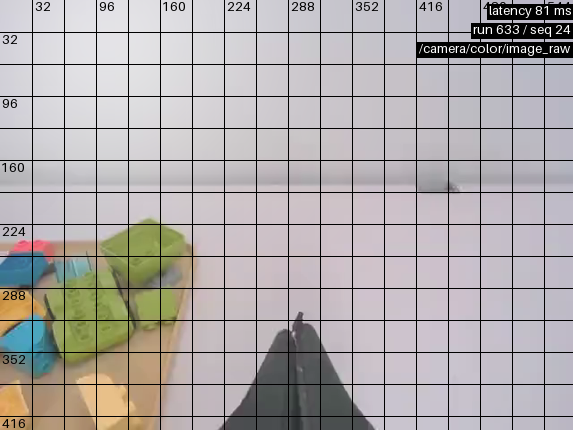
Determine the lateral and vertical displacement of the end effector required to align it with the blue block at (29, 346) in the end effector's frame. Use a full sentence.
Move 20.5 cm left and 13.3 cm down to align with the blue block at (29, 346).

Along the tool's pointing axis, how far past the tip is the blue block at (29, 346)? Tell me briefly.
About 12.6 cm along the axis.

